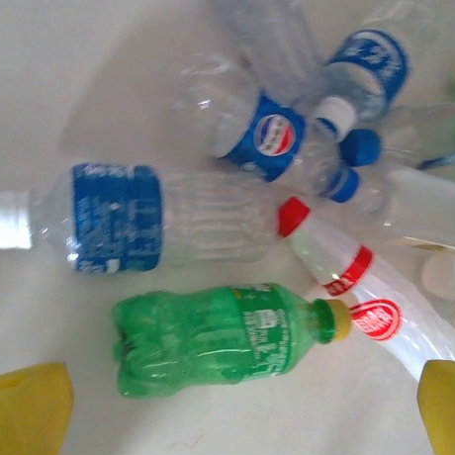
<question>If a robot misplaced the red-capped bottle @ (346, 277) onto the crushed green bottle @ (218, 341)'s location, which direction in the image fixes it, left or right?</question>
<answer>right</answer>
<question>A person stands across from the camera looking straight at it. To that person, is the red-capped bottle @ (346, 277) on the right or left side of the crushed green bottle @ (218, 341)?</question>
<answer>left</answer>
